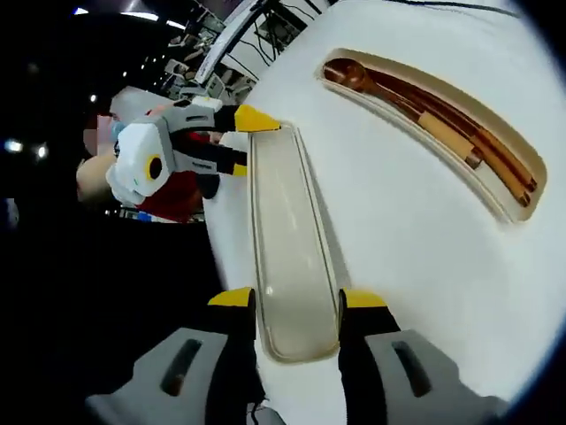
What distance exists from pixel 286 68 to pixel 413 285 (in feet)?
1.135

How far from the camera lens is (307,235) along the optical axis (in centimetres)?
13.8

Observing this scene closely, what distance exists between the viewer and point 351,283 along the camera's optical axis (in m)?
0.136

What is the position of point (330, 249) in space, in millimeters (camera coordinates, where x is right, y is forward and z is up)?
(32, 156, -37)

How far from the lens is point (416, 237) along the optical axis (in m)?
0.107

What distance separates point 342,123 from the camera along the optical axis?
0.165 m

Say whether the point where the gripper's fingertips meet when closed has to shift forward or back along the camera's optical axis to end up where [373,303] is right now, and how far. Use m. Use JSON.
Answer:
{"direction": "back", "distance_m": 0.045}

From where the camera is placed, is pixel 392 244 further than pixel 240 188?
No

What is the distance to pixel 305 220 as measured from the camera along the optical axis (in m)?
0.144

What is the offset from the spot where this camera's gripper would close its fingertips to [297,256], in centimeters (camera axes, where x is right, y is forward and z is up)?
(-0.8, 0.2, 2.0)

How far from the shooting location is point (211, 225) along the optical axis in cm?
34.6

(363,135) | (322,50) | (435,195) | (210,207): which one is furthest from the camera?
(210,207)

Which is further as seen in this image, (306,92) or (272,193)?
(306,92)

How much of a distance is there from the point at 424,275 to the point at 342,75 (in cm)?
19.0

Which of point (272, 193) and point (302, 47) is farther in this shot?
point (302, 47)

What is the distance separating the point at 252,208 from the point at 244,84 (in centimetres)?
297.9

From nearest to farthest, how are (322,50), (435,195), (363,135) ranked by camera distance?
(435,195)
(363,135)
(322,50)

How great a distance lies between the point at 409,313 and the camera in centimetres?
9.7

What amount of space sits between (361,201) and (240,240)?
0.603ft

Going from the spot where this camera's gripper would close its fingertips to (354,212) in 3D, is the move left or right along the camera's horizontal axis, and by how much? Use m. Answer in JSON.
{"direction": "right", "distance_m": 0.038}

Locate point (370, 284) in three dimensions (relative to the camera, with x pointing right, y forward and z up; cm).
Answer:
(5.8, 12.5, -5.9)

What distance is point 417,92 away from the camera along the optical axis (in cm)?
10.3

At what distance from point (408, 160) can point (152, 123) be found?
22.9 centimetres

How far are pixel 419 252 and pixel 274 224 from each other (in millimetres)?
108

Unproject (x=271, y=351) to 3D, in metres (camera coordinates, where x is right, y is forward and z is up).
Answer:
(-0.014, 0.094, -0.093)

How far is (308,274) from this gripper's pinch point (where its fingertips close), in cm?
1.0

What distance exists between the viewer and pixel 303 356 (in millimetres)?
93
